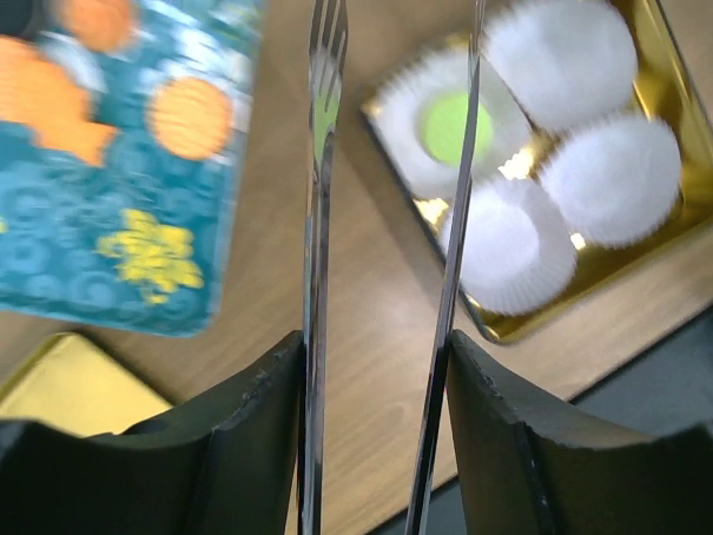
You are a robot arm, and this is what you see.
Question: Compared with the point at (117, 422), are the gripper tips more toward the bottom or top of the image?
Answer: Top

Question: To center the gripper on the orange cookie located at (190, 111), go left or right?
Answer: Left

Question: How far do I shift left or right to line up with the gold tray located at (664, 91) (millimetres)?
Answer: Right by 175 millimetres

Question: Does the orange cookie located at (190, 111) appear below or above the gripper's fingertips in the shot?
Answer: Above

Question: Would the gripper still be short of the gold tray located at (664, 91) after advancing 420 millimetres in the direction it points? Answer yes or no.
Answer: No

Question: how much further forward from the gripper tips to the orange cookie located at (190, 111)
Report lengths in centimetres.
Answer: 17.6 centimetres

